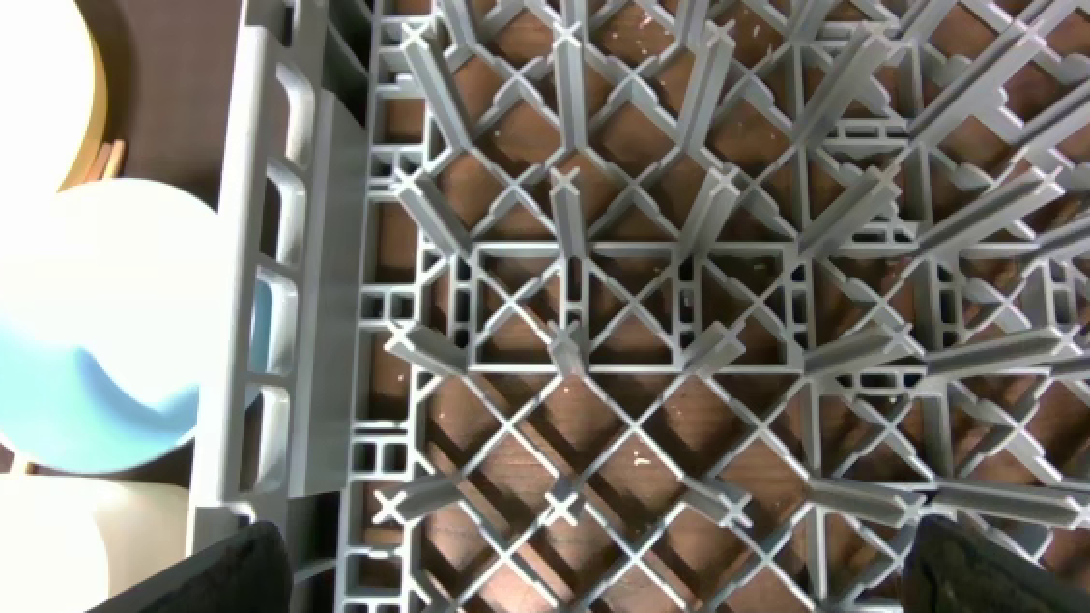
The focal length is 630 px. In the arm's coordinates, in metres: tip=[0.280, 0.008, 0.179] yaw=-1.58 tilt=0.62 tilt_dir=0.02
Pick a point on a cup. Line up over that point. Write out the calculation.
Cup: at (51, 563)
Going straight down, the gripper lands at: (596, 502)
Gap right in the image: about -0.186 m
Gap up in the image: about -0.018 m
Image right, in the arm's axes = (cos(yaw), sin(yaw)) = (cos(-1.58), sin(-1.58)) = (-0.009, -1.000)
Image up, in the arm's axes = (-sin(yaw), cos(yaw)) = (1.000, -0.009)
Move = gap right * image right + gap up * image up = -0.186 * (-0.009, -1.000) + (-0.018) * (1.000, -0.009) = (-0.016, 0.186) m
Goal = tip + move = (0.280, 0.008) + (-0.016, 0.186) = (0.264, 0.194) m
Distance to move = sqrt((-0.016)^2 + 0.186^2) = 0.187 m
Lined up before the move (within 0.02 m)? 0.187 >= 0.02, so no
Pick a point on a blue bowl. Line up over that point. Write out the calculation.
Blue bowl: at (89, 320)
Going straight down, the gripper lands at: (596, 502)
Gap right in the image: about -0.234 m
Gap up in the image: about 0.081 m
Image right, in the arm's axes = (cos(yaw), sin(yaw)) = (cos(-1.58), sin(-1.58)) = (-0.009, -1.000)
Image up, in the arm's axes = (-sin(yaw), cos(yaw)) = (1.000, -0.009)
Move = gap right * image right + gap up * image up = -0.234 * (-0.009, -1.000) + 0.081 * (1.000, -0.009) = (0.083, 0.233) m
Goal = tip + move = (0.280, 0.008) + (0.083, 0.233) = (0.363, 0.241) m
Distance to move = sqrt(0.083^2 + 0.233^2) = 0.247 m
Lined up before the move (within 0.02 m)? 0.247 >= 0.02, so no
